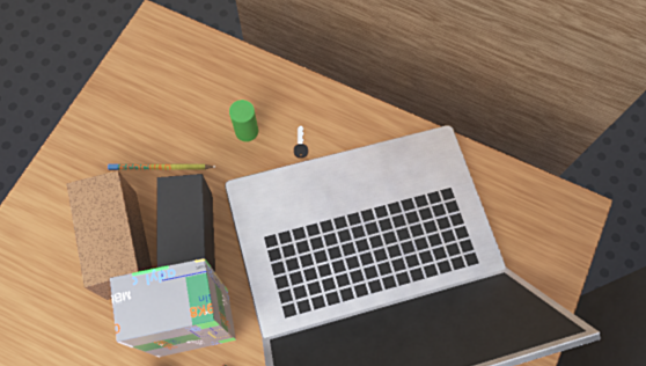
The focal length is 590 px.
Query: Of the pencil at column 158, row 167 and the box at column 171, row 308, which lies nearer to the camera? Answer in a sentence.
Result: The closer one is the box.
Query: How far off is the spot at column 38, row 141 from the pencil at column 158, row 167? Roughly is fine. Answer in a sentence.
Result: It comes to 107 cm.
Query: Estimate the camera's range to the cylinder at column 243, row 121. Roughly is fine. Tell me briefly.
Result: Approximately 79 cm.
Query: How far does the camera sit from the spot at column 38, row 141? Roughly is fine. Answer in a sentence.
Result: I'd estimate 171 cm.
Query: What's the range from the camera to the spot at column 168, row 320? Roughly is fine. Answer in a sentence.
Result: I'd estimate 59 cm.
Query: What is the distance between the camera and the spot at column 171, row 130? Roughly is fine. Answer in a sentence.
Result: It's about 85 cm away.
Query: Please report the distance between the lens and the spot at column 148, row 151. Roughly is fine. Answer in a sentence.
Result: The spot at column 148, row 151 sits about 84 cm away.
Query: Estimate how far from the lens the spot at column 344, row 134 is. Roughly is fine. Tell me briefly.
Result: Roughly 85 cm from the viewpoint.
